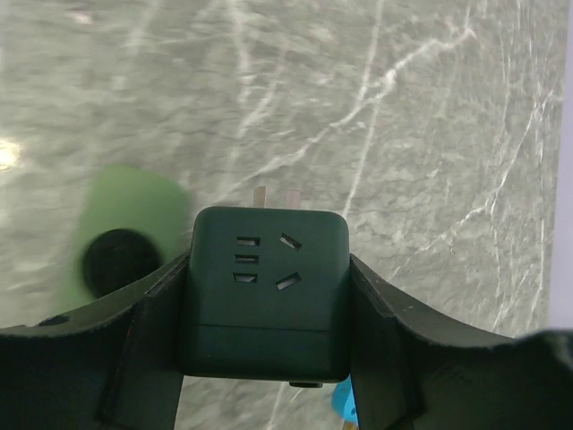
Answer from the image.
Let me know the depth of pixel (314, 95). In mm, please. Tell me briefly. The camera sees pixel (314, 95) at a depth of 262 mm.
How much farther off is pixel (151, 236) than the plug at (269, 255) (mm)? Tell me briefly. Depth-wise, pixel (151, 236) exceeds the plug at (269, 255) by 50 mm.
Depth of pixel (218, 93) from the viewer (mm)? Tell me briefly. From the viewpoint of this photo, pixel (218, 93) is 221 mm away.
